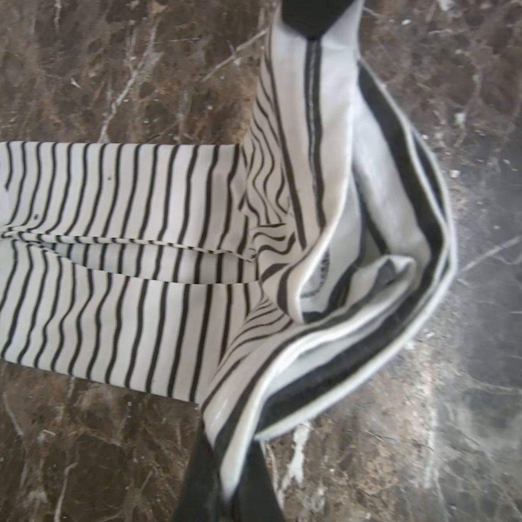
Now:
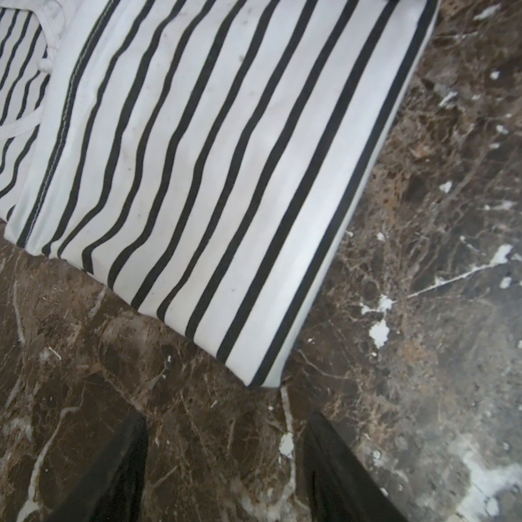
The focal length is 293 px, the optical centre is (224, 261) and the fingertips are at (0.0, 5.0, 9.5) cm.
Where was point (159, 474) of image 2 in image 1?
[142, 480]
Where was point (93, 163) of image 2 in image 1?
[45, 295]
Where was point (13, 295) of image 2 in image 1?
[5, 403]
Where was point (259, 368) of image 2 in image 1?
[191, 389]
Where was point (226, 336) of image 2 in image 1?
[170, 378]
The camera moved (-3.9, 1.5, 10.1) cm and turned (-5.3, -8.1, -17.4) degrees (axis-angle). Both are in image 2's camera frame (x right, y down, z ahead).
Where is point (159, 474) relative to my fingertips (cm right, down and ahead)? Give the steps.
Match in image 1: (142, 480)
Lens distortion: small
Corrected for the turn = (142, 480) rotated by (5.3, 8.1, 17.4) degrees = (137, 408)
Shift in y = 408 - 474 = -66 px
Pixels from centre = 408 - 261 = 147 px
Depth = (focal length * move down - pixels from centre * move ahead) / shift = (293 * 1.5 - 147 * 10.1) / (-66) = (439.5 - 1484.7) / (-66) = -1045.2 / (-66) = 15.8 cm
Right of the camera ~ -3.5 cm
Down from the camera ~ 10.8 cm
Offset = (right, down, depth) - fingertips = (-3.5, 10.8, 15.8) - (0.0, 5.0, 9.5) = (-3.5, 5.8, 6.3) cm
Between the fingers? no
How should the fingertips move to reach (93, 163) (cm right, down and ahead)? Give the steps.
Match in image 1: (45, 295)
Lens distortion: small, but non-square pixels can throw off triangulation
Depth by eye ~ 18.0 cm
Right of the camera ~ -8.1 cm
Down from the camera ~ -5.6 cm
Offset = (right, down, depth) - fingertips = (-8.1, -5.6, 18.0) - (0.0, 5.0, 9.5) = (-8.1, -10.6, 8.5) cm
Between the fingers? no
